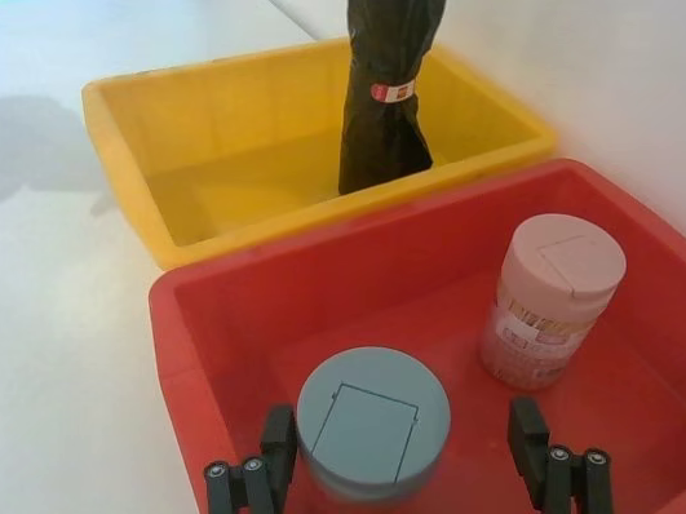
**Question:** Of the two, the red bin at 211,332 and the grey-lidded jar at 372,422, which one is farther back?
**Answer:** Of the red bin at 211,332 and the grey-lidded jar at 372,422, the one sitting further away is the red bin.

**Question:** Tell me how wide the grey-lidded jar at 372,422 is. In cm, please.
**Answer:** Edge to edge, the grey-lidded jar at 372,422 spans 5.0 cm.

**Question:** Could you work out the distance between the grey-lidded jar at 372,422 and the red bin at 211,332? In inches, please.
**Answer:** distance from the grey-lidded jar at 372,422 to the red bin at 211,332 is roughly 4.2 in

